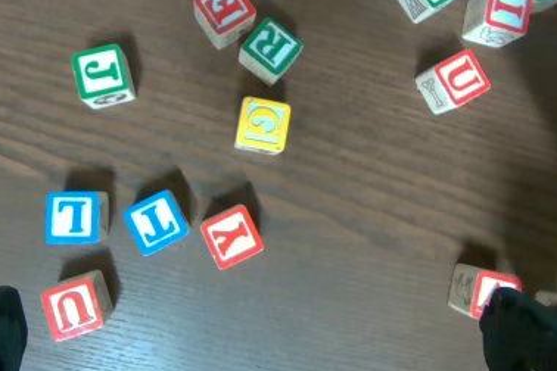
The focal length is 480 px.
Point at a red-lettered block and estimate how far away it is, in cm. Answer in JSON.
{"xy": [232, 234], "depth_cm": 28.7}
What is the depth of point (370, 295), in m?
0.320
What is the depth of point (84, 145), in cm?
31.5
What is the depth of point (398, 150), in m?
0.331
